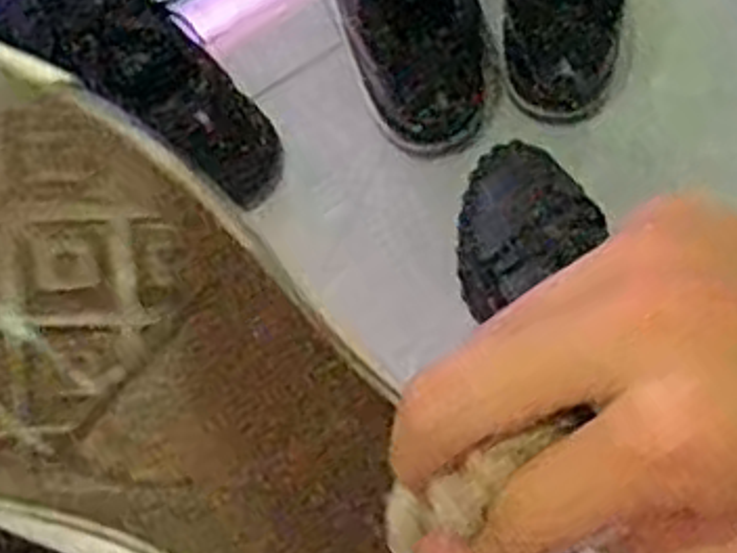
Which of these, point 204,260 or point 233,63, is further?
point 233,63

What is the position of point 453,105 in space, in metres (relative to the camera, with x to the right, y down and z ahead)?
(0.064, -0.128, 0.868)

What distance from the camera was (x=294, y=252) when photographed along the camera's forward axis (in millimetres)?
906

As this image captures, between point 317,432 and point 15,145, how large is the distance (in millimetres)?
101

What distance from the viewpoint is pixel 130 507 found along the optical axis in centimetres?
29.1

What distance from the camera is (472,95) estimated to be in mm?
877

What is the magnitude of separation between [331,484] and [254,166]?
618mm

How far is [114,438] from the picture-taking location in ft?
0.939

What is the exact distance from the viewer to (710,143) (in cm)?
85.1

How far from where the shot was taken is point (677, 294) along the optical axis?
24.3 cm

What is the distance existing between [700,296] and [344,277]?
668mm

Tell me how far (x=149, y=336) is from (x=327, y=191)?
2.089 feet

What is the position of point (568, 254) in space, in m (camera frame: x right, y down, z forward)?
(0.139, -0.015, 0.800)

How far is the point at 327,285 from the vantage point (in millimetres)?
903

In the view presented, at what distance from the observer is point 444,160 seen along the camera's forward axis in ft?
2.969

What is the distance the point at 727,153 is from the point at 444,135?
209mm

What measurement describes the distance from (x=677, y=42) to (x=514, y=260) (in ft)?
0.836

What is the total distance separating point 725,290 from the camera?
24.6cm

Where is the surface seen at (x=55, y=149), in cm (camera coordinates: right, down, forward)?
(-7.4, -3.0, 28.3)

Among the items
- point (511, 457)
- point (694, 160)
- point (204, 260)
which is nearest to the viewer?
point (511, 457)

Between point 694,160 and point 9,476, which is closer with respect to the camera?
point 9,476

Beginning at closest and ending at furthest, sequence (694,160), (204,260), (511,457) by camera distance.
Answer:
(511,457), (204,260), (694,160)
